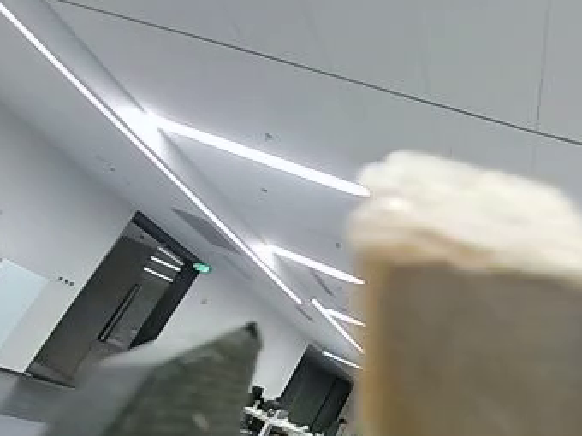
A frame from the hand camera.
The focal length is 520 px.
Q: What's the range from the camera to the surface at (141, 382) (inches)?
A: I'd estimate 3.0 inches.
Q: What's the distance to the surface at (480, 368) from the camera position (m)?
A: Approximately 0.079 metres.
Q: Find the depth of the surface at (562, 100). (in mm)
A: Around 2198 millimetres.
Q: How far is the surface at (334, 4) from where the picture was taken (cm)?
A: That's 247.9 centimetres.
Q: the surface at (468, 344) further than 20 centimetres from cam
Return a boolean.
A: false
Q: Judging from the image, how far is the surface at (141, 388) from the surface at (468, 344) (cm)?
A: ~4.9 centimetres
